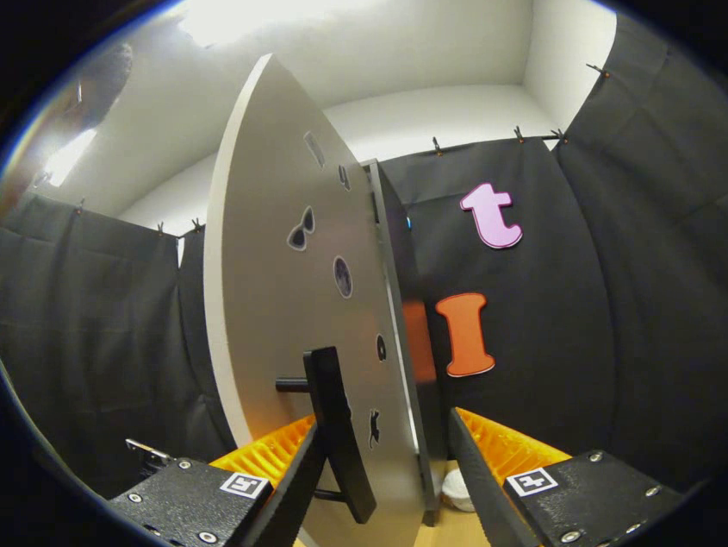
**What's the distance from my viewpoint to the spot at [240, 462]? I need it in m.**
0.076 m.

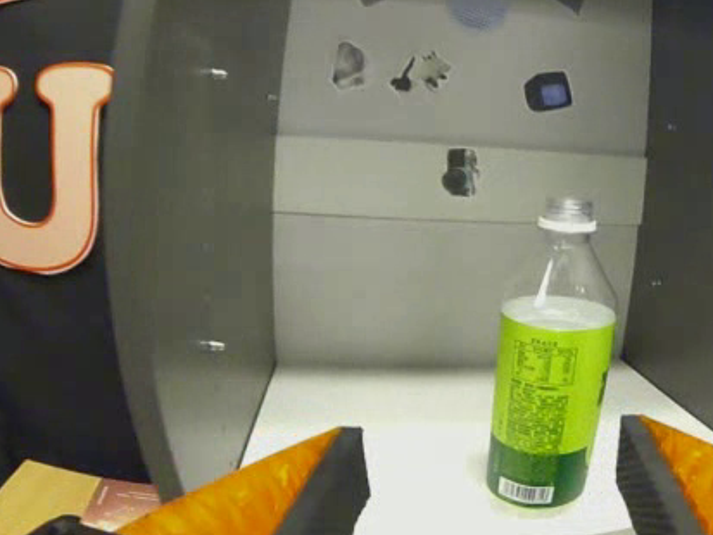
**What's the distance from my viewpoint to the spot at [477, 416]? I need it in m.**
0.445 m.

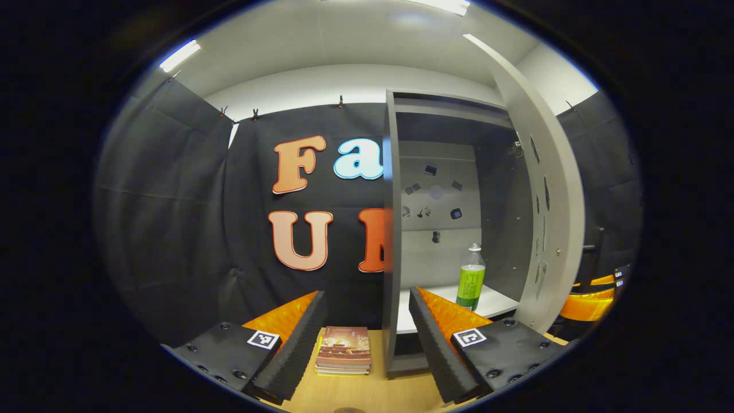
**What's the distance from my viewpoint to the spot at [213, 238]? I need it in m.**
0.647 m.

